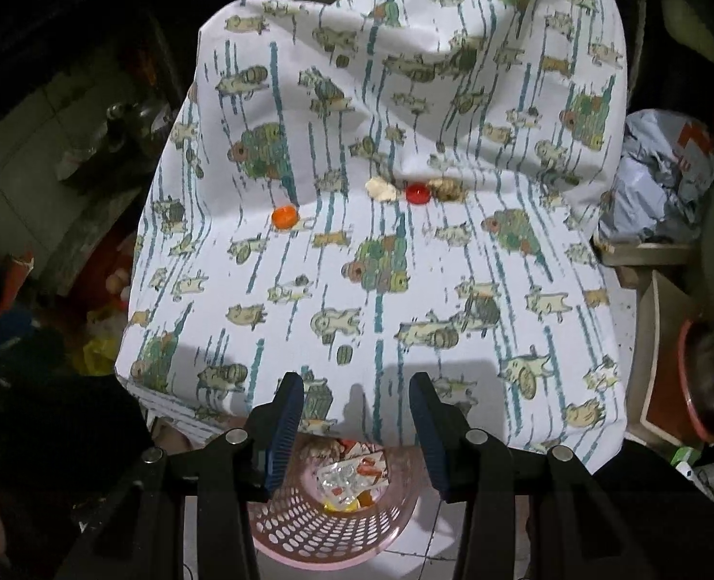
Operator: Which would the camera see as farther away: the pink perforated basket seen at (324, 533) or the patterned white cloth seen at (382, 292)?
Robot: the pink perforated basket
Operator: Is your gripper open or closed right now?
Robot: It is open.
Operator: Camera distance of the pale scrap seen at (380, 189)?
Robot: 349 millimetres
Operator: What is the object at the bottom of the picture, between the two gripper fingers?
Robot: It is a pink plastic basket with holes in its sides and some wrappers inside.
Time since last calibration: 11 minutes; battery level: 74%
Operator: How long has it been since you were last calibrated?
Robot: 11 minutes
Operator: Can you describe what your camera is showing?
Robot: A white cloth with an animal print and blue-green stripes is spread out in front of my gripper, with a few small items lying on it and clutter around it.
